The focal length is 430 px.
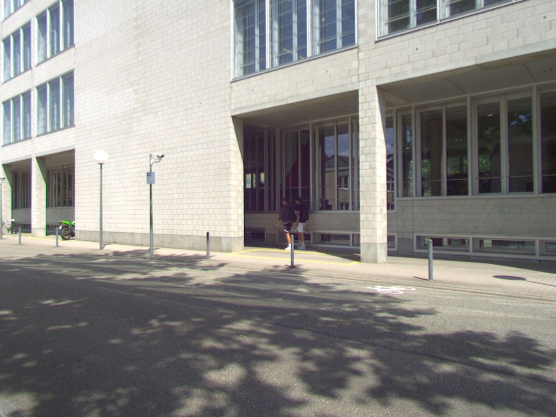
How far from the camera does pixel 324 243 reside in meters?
16.4

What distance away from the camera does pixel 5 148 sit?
27.6 metres

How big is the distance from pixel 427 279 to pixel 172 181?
1093 centimetres

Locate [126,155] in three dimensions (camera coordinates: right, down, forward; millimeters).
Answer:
(-6837, -2353, 18972)

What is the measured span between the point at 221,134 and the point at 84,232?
10417 mm

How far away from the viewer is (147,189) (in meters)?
18.0

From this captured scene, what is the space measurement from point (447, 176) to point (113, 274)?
1019cm

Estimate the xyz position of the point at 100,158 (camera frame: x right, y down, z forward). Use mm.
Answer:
(-7148, -1968, 16745)

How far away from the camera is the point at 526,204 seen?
1223cm

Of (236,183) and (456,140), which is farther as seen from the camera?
(456,140)

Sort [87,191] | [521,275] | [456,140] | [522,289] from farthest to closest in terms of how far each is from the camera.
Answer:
[456,140] → [87,191] → [521,275] → [522,289]

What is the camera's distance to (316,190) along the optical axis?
652 inches

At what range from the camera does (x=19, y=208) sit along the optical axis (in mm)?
32318

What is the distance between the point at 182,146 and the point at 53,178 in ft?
57.1

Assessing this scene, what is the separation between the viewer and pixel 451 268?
11.0 meters

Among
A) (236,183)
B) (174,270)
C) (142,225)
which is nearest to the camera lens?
(174,270)

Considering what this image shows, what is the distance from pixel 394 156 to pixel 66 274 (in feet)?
33.7

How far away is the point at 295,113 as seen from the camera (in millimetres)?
14833

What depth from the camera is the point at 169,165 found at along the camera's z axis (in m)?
17.1

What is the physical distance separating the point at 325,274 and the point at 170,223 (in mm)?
8806

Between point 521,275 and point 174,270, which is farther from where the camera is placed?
point 174,270

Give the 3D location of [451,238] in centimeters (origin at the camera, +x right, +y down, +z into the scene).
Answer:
(527, 87, 1376)

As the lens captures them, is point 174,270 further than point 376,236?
No
